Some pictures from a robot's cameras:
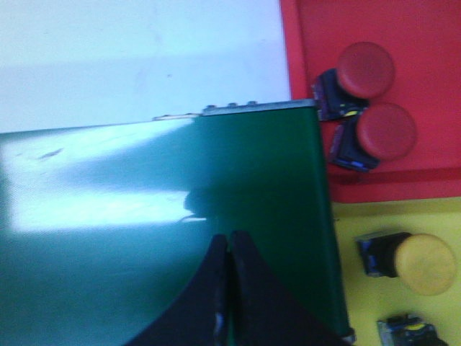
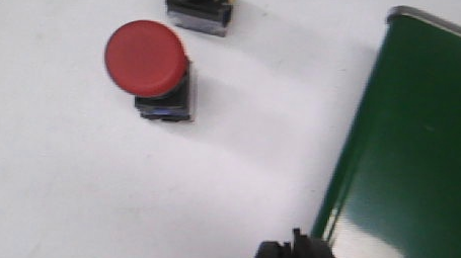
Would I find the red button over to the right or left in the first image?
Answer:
right
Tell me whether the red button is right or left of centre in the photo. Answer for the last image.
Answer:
left
